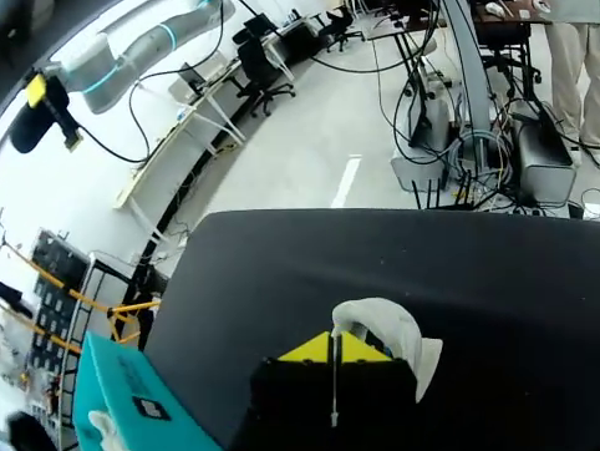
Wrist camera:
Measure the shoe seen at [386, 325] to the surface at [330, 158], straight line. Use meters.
1.74 m
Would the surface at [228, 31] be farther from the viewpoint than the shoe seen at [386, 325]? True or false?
true
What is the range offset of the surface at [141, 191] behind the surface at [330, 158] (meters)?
0.85 m
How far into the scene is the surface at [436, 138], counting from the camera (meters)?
0.93 m
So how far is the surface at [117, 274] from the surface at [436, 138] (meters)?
3.00 m
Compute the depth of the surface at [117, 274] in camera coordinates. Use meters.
2.29 m
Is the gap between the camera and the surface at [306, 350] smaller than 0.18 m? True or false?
true
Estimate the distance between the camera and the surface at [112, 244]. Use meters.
2.40 m
